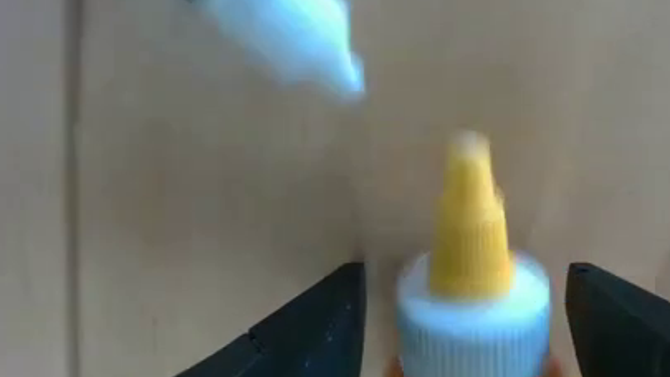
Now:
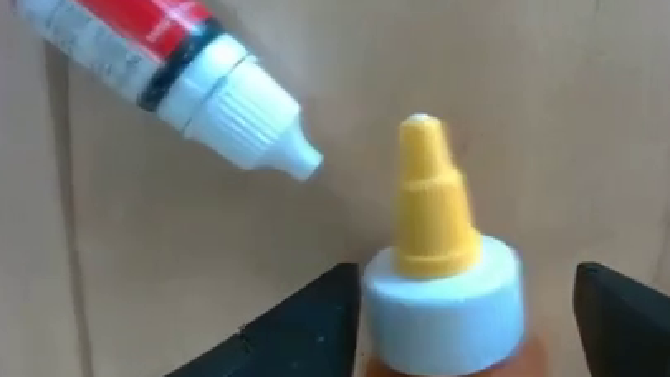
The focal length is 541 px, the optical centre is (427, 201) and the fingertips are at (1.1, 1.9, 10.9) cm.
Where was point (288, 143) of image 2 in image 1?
[336, 54]
